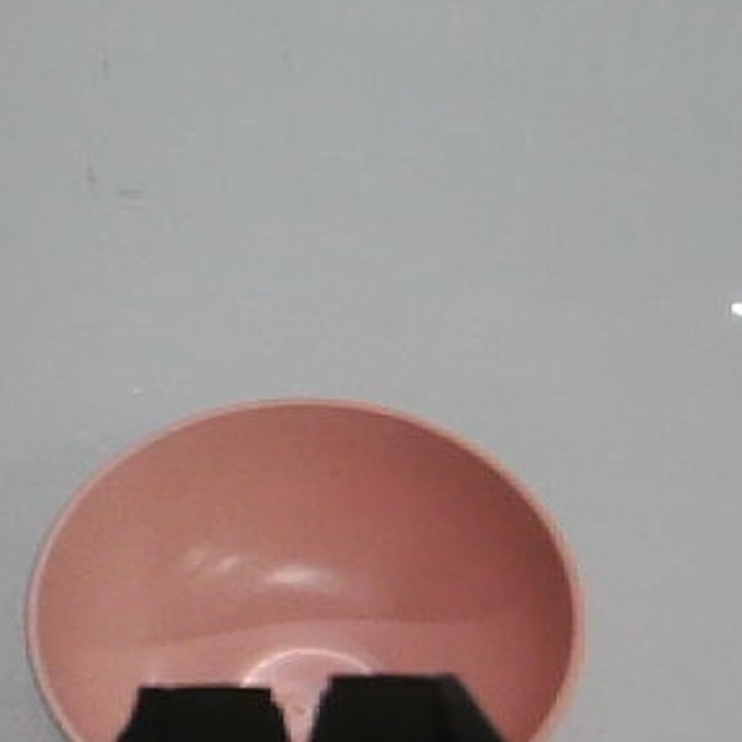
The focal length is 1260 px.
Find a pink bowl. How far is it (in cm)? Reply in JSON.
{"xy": [282, 544], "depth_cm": 39.5}
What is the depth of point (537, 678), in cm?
34.1
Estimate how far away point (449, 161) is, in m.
0.560
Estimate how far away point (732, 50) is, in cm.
62.3
